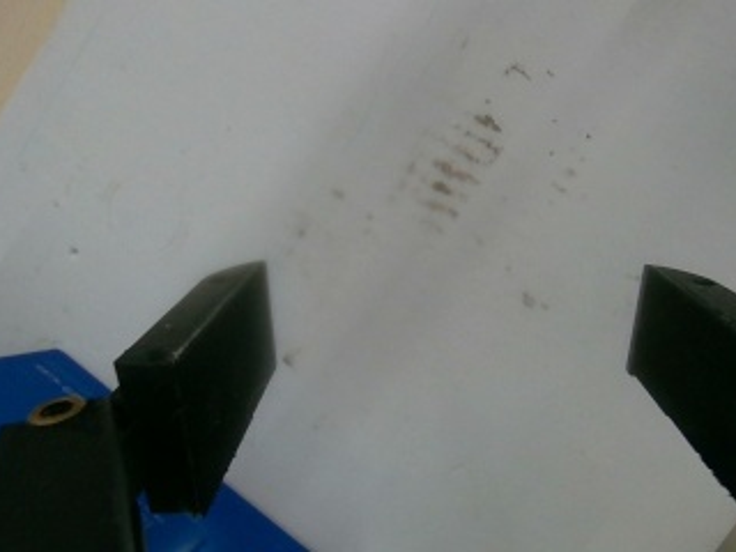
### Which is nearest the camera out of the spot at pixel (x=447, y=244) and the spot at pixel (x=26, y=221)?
The spot at pixel (x=447, y=244), by the look of it.

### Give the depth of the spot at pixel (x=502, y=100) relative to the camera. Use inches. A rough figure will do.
Estimated at 11 in.

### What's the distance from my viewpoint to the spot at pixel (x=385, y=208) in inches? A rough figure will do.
Approximately 11 in.

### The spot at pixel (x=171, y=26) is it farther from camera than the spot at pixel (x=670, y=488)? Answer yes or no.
yes

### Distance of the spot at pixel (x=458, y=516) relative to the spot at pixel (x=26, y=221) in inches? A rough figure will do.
My estimate is 13 in.

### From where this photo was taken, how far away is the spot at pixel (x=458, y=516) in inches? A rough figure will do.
I'd estimate 11 in.

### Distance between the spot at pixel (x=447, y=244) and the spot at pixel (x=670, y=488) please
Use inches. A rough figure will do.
My estimate is 7 in.

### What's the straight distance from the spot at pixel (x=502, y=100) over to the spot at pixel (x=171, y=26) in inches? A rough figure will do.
Roughly 8 in.

